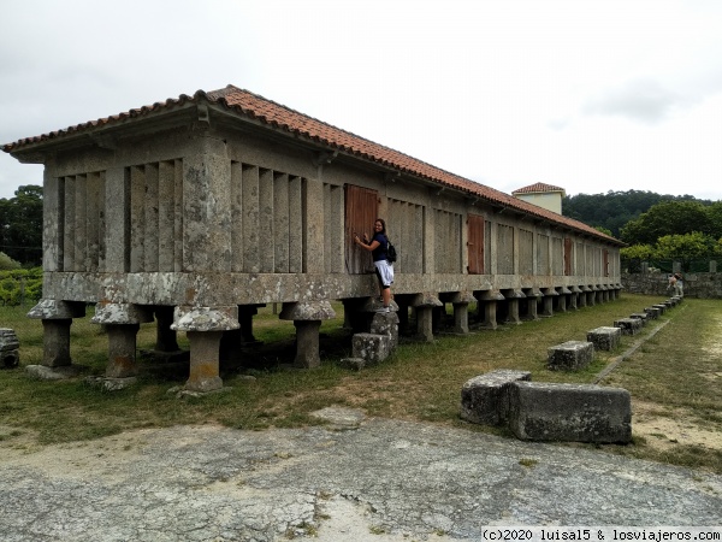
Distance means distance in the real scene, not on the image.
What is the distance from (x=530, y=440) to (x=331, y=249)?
204 inches

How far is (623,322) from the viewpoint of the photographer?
13.1m

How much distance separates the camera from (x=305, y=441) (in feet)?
16.1

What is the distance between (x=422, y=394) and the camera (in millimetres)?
6742

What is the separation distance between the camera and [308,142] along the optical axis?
7.93 m

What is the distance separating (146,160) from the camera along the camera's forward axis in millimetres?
7398

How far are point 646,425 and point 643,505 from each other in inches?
85.7

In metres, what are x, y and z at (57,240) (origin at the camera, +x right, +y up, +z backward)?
(-4.98, 0.50, -8.64)

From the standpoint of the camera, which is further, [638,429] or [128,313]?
[128,313]

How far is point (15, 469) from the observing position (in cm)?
431

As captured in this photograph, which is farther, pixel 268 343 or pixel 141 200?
pixel 268 343

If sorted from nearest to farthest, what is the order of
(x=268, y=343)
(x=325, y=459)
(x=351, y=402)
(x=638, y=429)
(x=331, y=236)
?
(x=325, y=459), (x=638, y=429), (x=351, y=402), (x=331, y=236), (x=268, y=343)

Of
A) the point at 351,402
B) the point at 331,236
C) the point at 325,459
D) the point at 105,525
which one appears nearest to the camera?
the point at 105,525

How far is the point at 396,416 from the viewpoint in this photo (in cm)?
580

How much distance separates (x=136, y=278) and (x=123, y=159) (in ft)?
5.85

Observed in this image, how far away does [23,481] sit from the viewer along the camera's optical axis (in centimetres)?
403

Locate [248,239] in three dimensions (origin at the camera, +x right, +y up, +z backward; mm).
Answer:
(-1575, 446, -7375)

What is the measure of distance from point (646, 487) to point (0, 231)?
173ft

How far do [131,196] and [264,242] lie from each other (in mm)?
2022

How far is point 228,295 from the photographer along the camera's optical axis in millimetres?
6930

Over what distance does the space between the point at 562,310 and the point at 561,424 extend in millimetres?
18550

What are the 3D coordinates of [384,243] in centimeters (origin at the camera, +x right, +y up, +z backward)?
(44, 50, -977)

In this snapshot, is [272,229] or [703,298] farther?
[703,298]
